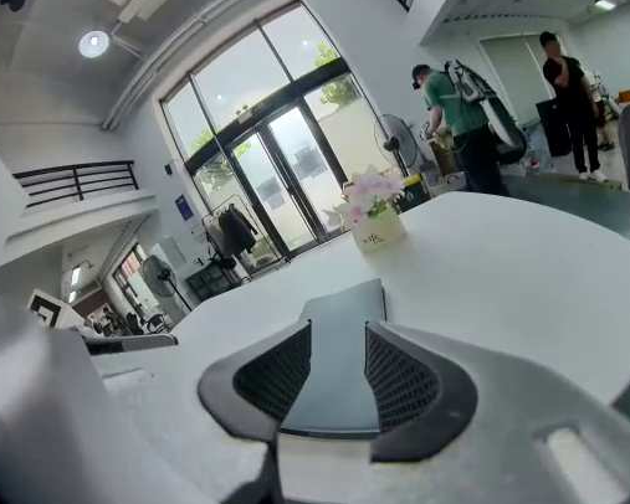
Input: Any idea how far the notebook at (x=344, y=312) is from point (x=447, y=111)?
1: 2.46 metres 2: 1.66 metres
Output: 2
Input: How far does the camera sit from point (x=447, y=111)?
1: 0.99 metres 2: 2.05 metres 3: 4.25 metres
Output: 1
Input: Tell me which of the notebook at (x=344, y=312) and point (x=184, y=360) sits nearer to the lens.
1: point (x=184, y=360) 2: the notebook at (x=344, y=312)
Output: 2
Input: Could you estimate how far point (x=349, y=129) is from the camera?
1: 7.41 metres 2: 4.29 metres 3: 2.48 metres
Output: 3
